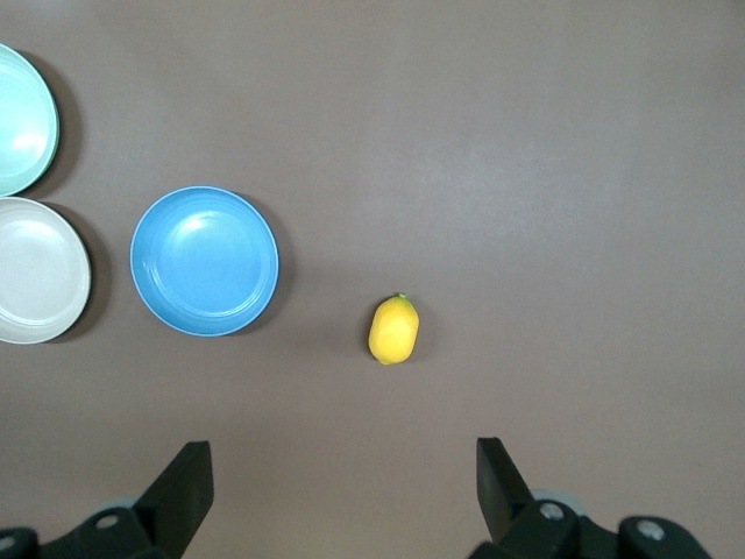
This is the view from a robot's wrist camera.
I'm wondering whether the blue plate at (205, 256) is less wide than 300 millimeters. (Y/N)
Y
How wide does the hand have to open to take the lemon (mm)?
55 millimeters
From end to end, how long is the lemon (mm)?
91 millimeters
